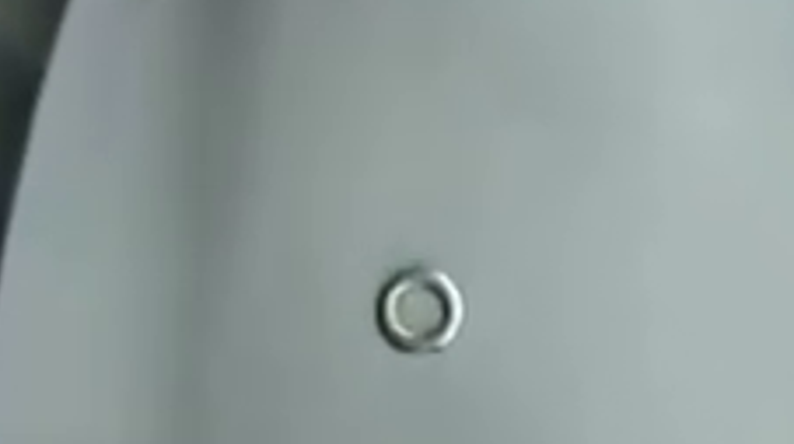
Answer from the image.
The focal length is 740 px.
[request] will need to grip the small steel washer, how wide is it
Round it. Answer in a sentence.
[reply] From the image, the width of the small steel washer is estimated at 0.02 meters.
